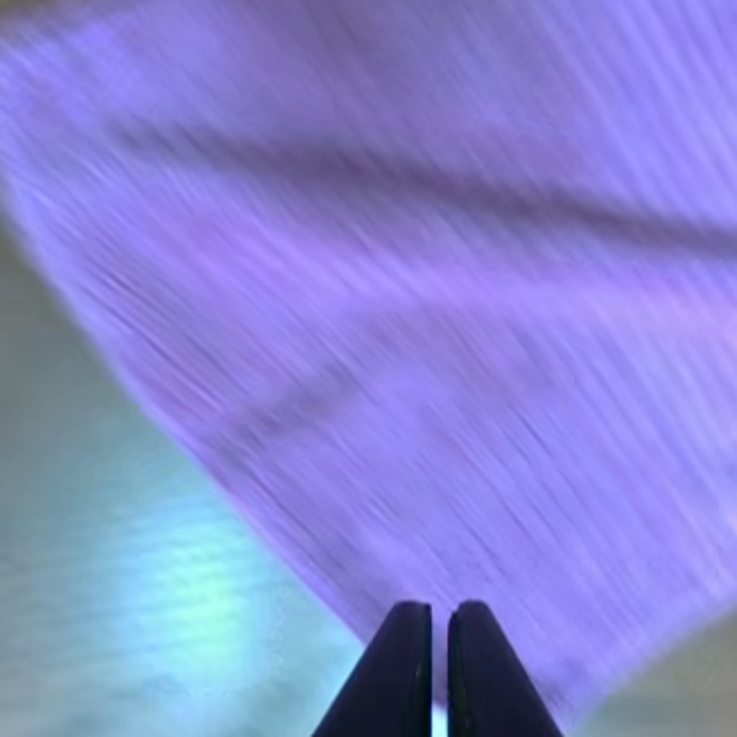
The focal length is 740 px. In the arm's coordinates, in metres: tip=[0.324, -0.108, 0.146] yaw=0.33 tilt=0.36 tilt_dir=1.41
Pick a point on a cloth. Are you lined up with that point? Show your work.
Cloth: at (543, 254)
Going straight down, the gripper lands at: (351, 415)
Offset right in the picture ≈ 0.065 m
Offset up in the picture ≈ 0.054 m
Picture right, in the arm's axes = (cos(yaw), sin(yaw)) = (cos(0.33), sin(0.33)) = (0.946, 0.324)
Picture up, in the arm's axes = (-sin(yaw), cos(yaw)) = (-0.324, 0.946)
Move = offset right × picture right + offset up × picture up = 0.065 × (0.946, 0.324) + 0.054 × (-0.324, 0.946) = (0.044, 0.072) m
Goal = tip + move = (0.324, -0.108) + (0.044, 0.072) = (0.368, -0.036) m
Distance to move = √(0.044² + 0.072²) = 0.084 m
Lined up (within 0.02 m)? 0.084 ≥ 0.02, so no
